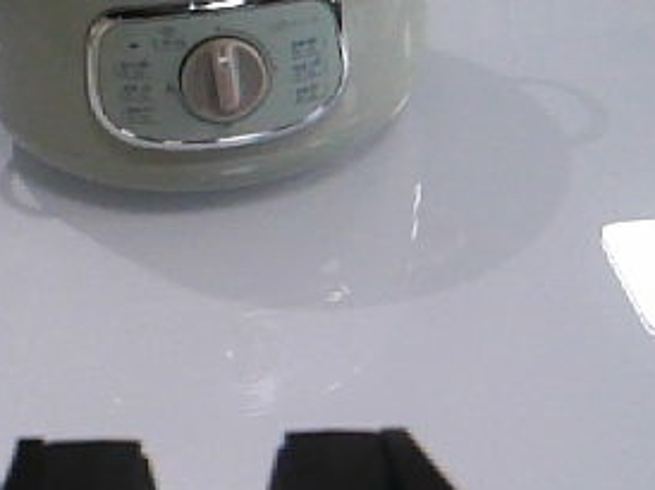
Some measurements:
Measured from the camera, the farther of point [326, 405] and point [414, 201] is point [414, 201].
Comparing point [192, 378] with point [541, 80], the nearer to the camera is point [192, 378].
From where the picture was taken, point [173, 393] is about 49.1 centimetres away.
